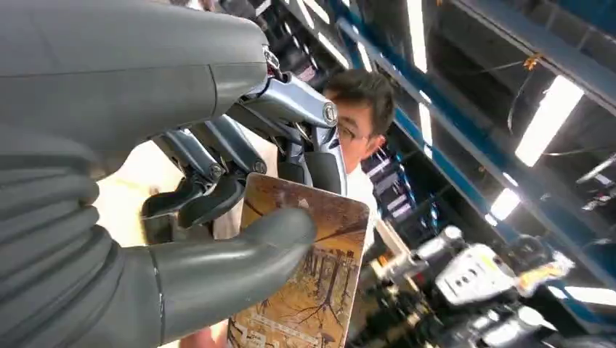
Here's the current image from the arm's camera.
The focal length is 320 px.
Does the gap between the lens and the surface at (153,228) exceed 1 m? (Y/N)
N
